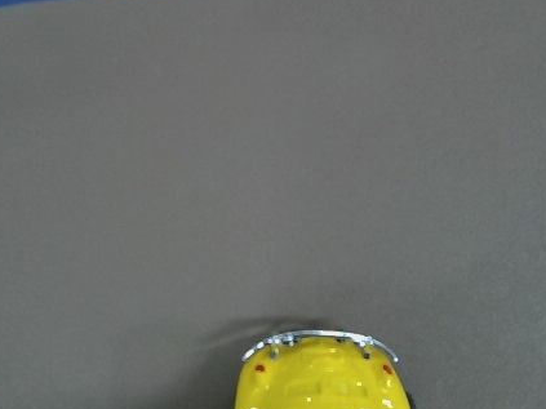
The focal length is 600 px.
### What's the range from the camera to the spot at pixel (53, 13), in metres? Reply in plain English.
By my estimate, the spot at pixel (53, 13) is 0.194 m from the camera.

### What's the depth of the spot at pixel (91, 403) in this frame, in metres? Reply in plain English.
The spot at pixel (91, 403) is at a depth of 0.178 m.

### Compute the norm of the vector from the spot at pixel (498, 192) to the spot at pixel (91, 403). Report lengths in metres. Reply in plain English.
The vector from the spot at pixel (498, 192) to the spot at pixel (91, 403) has a length of 0.142 m.

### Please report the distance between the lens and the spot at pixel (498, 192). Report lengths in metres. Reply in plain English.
The spot at pixel (498, 192) lies at roughly 0.192 m from the camera.

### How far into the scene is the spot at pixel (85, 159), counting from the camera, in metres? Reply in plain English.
The camera is separated from the spot at pixel (85, 159) by 0.187 m.

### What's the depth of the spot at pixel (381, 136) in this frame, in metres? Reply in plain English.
From the lens, the spot at pixel (381, 136) is about 0.192 m away.

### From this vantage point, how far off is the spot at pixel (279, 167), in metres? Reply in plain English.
The depth at the spot at pixel (279, 167) is 0.188 m.

